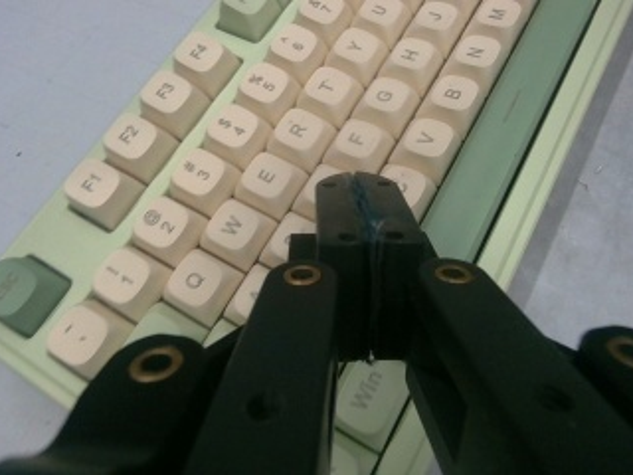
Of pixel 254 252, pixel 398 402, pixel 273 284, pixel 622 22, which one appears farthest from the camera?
pixel 622 22

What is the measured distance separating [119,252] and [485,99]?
0.406 feet

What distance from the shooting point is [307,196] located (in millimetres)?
128

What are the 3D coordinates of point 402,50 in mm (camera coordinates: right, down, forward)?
(29, -63, 144)

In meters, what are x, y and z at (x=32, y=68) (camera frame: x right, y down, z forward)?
(-0.142, -0.085, 0.219)

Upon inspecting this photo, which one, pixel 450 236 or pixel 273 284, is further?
pixel 450 236

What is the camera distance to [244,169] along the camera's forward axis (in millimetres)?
138

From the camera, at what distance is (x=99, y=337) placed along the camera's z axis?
11.7cm

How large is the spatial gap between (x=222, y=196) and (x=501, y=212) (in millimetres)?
84

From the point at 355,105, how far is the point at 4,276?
11.7cm

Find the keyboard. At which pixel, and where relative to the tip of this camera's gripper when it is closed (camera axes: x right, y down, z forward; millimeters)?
(196, 169), offset (-45, -16, 25)

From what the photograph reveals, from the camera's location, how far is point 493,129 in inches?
5.06

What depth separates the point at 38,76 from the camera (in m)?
0.216

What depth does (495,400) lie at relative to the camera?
0.052 m

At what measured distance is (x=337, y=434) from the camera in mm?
104

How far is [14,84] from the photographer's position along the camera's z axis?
21.7 cm

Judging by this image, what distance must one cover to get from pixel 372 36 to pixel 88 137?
132mm

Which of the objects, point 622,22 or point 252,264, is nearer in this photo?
point 252,264
